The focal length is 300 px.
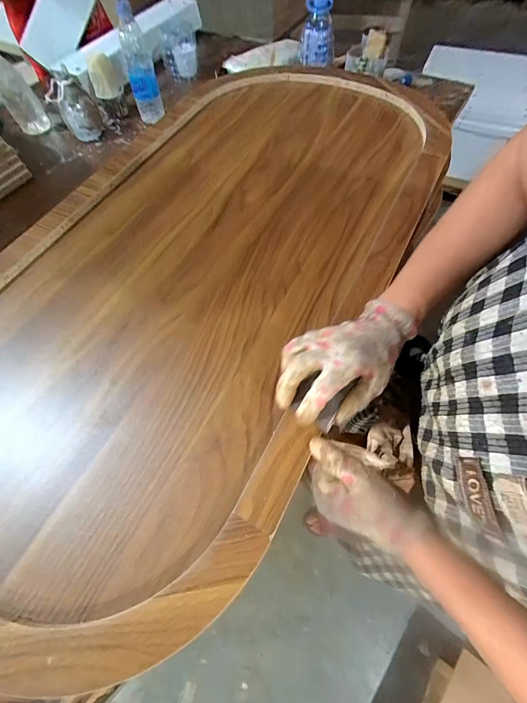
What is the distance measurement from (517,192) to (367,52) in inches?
29.78

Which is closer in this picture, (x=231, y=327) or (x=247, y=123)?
(x=231, y=327)

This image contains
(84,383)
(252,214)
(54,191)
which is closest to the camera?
(84,383)

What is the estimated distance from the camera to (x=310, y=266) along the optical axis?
0.436 m

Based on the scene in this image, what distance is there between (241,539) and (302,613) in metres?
0.986

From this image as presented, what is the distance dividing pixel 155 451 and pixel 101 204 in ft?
1.480

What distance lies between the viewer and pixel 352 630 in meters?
0.933

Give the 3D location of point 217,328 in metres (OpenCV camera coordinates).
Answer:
(-0.063, -0.029, 0.403)

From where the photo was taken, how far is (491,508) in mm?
197

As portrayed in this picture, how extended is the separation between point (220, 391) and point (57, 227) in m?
0.402

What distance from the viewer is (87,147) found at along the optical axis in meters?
0.792

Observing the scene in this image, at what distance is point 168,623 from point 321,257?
44.5 centimetres

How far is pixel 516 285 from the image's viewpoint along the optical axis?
208 mm

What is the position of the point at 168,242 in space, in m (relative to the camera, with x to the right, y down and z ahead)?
(-0.152, -0.170, 0.483)

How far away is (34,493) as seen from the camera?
0.300m

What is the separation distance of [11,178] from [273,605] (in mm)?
1402

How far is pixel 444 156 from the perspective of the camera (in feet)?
1.746

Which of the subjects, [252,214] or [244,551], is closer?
[244,551]

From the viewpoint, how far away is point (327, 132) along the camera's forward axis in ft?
1.941

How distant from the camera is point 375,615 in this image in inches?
36.75

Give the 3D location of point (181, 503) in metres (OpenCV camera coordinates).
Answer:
(-0.083, 0.154, 0.294)

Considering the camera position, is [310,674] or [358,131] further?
[310,674]

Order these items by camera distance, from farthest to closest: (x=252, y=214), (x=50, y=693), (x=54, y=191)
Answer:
(x=54, y=191) → (x=252, y=214) → (x=50, y=693)
